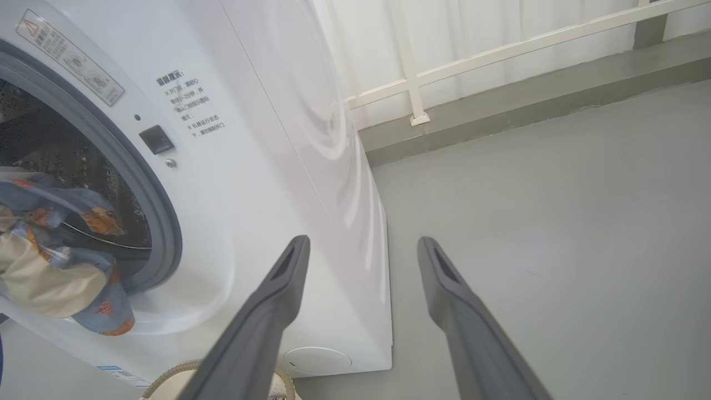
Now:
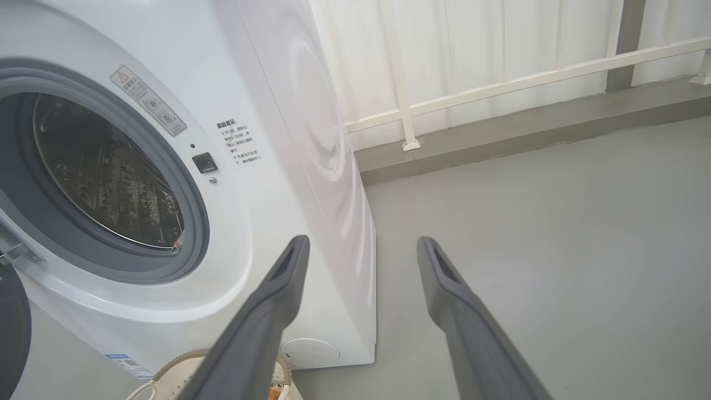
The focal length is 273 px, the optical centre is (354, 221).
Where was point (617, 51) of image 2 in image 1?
[650, 1]
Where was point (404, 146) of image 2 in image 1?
[412, 121]
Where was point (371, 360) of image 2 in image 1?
[388, 365]
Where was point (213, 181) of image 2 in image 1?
[171, 164]
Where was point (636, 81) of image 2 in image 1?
[668, 34]
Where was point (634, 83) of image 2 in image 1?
[666, 37]
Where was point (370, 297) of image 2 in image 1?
[383, 292]
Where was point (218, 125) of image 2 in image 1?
[158, 82]
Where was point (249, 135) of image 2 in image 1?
[203, 93]
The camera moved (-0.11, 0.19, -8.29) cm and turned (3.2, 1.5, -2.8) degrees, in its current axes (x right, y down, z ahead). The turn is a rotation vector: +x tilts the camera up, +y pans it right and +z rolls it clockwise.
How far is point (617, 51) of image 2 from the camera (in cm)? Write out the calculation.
Same point in image 1: (650, 1)
Lens distortion: too large to triangulate
Estimated depth: about 96.0 cm
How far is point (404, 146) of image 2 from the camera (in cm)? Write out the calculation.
Same point in image 1: (412, 121)
Lens distortion: small
Corrected for the turn = (412, 121) rotated by (-3.2, -1.5, 2.8) degrees = (408, 141)
Parallax in y = 141 - 146 = -5 px, too small to triangulate
Estimated depth: about 122.7 cm
